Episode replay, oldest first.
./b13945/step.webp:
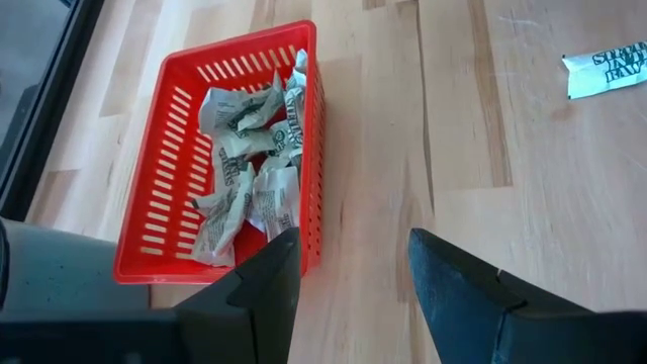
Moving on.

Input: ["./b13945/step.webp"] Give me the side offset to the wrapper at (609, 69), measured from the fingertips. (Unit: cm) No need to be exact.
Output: 14 cm right.
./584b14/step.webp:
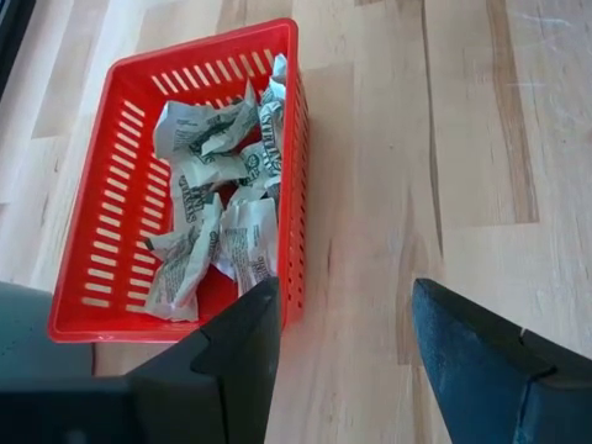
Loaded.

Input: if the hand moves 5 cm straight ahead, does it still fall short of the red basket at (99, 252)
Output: Yes.
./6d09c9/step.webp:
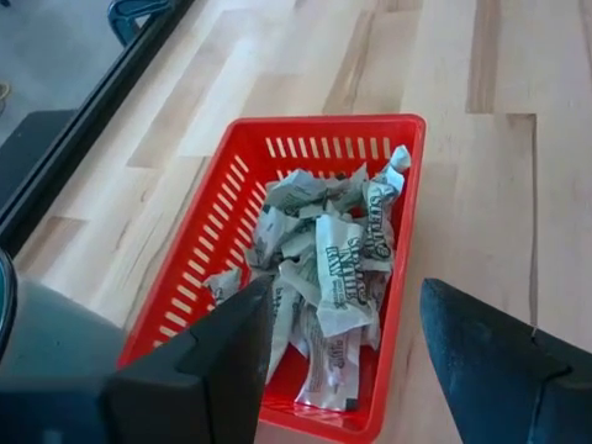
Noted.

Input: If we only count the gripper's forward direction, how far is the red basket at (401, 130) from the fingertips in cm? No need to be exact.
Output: 11 cm.
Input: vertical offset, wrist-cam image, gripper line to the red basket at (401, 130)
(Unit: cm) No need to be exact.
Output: 3 cm up.
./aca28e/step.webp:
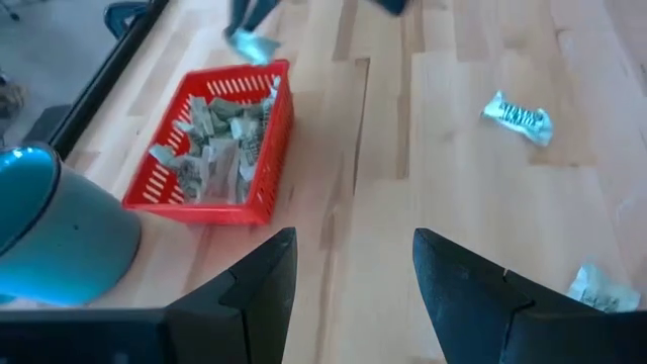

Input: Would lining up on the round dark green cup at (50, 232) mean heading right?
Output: No.
